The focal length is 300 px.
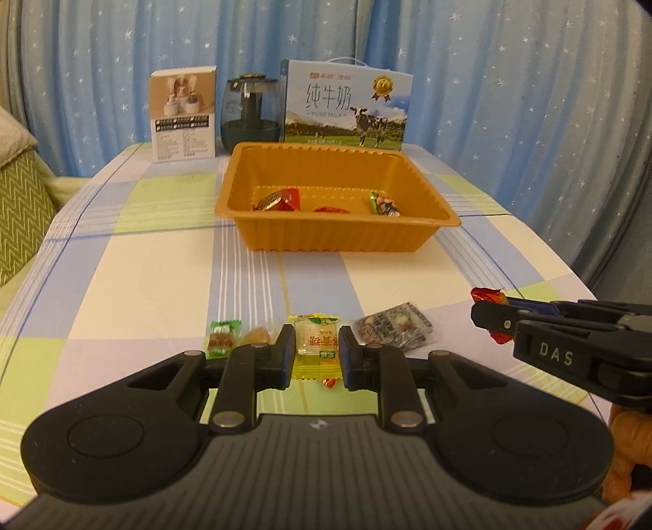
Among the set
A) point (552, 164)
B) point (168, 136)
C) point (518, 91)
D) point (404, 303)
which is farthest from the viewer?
point (552, 164)

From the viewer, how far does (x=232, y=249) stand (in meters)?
0.345

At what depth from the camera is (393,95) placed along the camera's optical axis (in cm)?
57.7

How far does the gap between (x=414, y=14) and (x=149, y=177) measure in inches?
29.82

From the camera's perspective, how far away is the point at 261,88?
1.696 ft

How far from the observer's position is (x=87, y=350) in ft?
0.686

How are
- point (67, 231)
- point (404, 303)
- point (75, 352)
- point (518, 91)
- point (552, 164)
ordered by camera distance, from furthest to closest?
point (552, 164) > point (518, 91) > point (67, 231) > point (404, 303) > point (75, 352)

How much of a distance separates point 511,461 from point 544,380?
0.277 metres

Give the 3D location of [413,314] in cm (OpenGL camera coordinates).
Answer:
(8.6, -5.1, -26.3)

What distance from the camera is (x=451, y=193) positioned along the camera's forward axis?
538 millimetres

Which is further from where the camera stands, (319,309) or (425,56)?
(425,56)

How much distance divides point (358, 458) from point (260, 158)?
448mm

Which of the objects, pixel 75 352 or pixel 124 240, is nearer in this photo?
pixel 75 352

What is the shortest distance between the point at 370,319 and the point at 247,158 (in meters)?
0.310

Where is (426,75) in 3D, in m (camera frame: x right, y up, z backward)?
(0.309, 0.520, -0.715)

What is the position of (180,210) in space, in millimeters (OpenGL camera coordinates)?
(-196, 67, -399)

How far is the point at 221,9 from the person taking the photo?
620 millimetres

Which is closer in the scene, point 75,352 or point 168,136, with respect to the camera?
point 75,352

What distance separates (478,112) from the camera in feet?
2.483

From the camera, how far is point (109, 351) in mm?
214

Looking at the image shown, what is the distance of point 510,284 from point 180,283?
0.397 m

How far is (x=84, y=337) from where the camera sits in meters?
0.218

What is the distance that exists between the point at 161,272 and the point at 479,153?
928 millimetres
